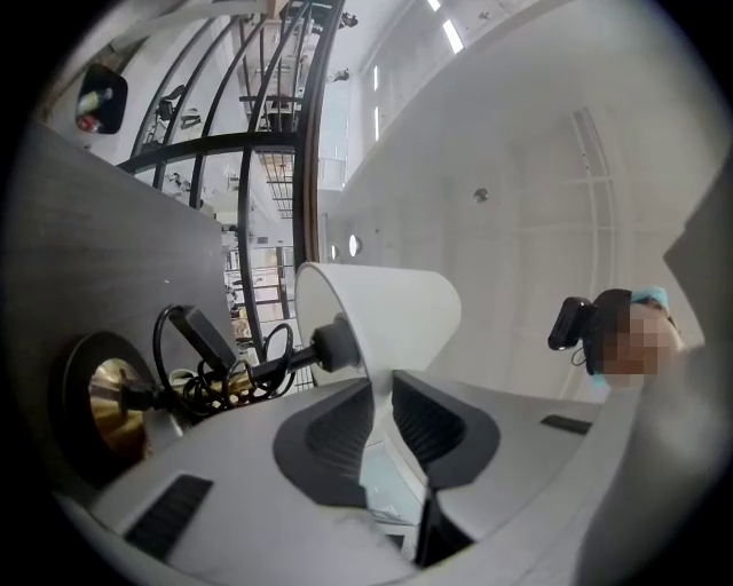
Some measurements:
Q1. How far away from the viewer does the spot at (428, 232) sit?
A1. 10.3ft

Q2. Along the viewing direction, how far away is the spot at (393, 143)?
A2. 6.7ft

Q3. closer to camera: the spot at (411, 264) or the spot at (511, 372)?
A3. the spot at (511, 372)

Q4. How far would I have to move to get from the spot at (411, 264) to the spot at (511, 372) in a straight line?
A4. 9.0ft

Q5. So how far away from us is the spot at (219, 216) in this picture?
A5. 13.4ft

